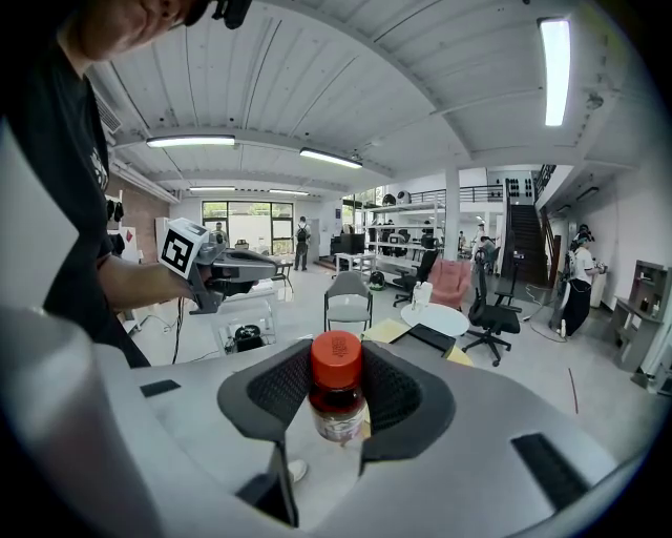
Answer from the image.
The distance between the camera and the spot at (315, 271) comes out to 5.2 metres.
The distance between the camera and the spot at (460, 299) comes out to 2.0 metres.
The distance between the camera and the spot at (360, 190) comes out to 4.8 metres.
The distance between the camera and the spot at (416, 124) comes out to 1.7 metres.
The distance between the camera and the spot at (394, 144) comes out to 2.4 metres.
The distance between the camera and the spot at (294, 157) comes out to 2.9 metres.
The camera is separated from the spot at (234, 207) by 5.1 metres.
